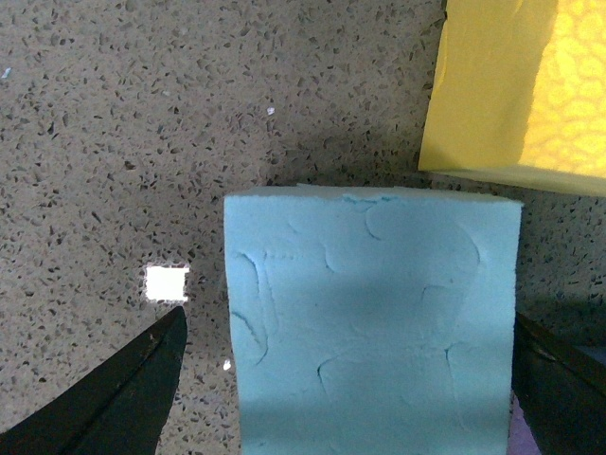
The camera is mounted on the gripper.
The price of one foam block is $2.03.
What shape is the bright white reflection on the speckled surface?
The bright white reflection is roughly square.
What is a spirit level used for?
A spirit level is used to check whether a surface is perfectly horizontal or vertical.
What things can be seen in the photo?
Blue block, yellow block, part of a purple object, dark gripper fingers, speckled grey surface
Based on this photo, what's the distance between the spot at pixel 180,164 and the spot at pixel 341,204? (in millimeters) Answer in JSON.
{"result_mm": 74}
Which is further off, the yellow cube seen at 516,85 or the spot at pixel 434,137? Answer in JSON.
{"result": "spot at pixel 434,137"}
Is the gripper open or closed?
Open, around the blue block
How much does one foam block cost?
One foam block costs $2.03.
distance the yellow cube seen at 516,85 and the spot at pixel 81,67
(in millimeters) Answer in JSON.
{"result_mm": 126}
